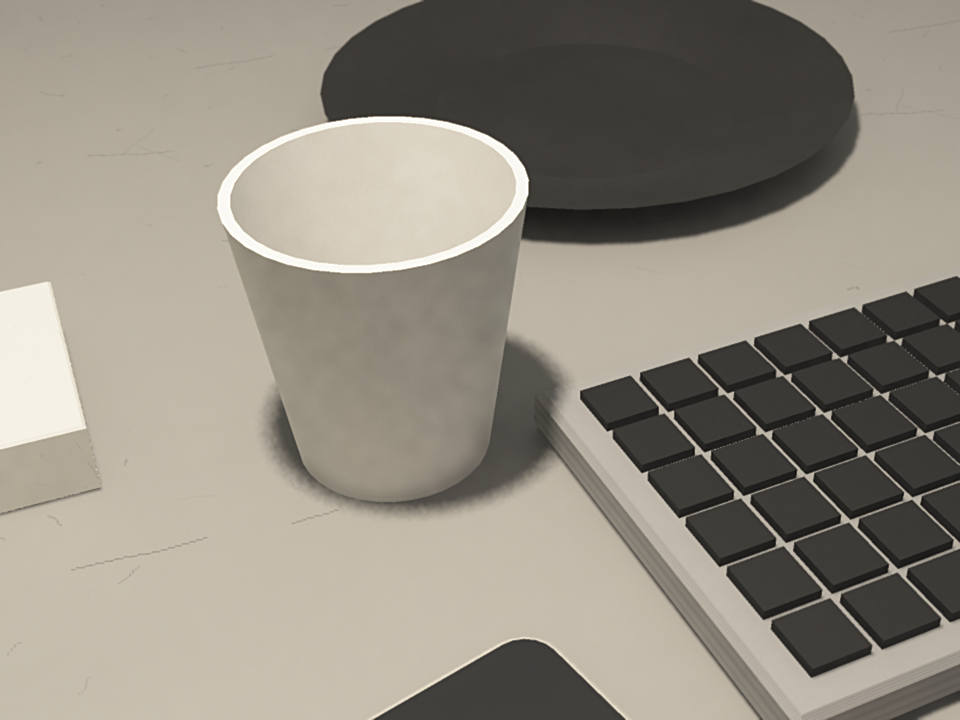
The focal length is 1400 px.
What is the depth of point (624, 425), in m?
0.382
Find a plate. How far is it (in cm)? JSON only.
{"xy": [606, 90], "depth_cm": 57.0}
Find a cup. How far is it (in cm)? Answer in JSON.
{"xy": [381, 331], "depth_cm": 33.6}
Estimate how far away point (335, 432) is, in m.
0.365
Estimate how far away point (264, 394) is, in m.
0.421
